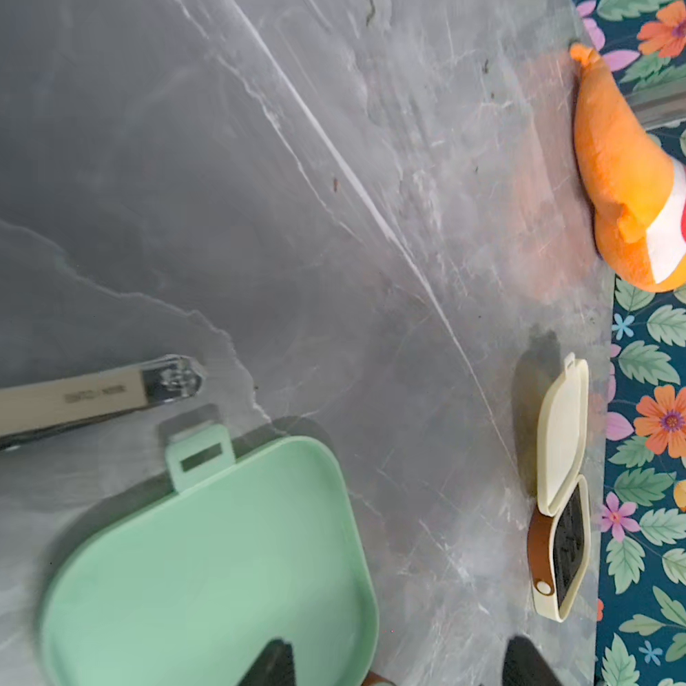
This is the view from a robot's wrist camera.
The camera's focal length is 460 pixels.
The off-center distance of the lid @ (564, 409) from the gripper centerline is 12.5 cm to the right.
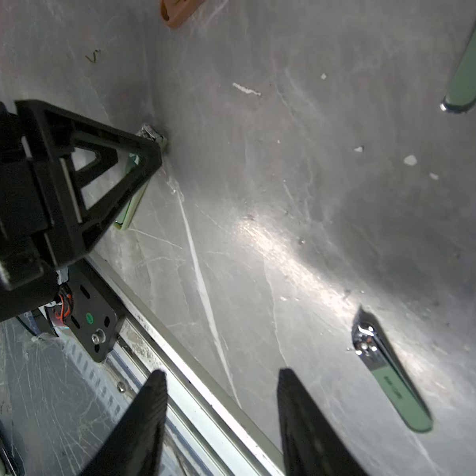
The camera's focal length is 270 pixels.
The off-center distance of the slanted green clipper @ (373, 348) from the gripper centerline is 8.4 cm to the right.
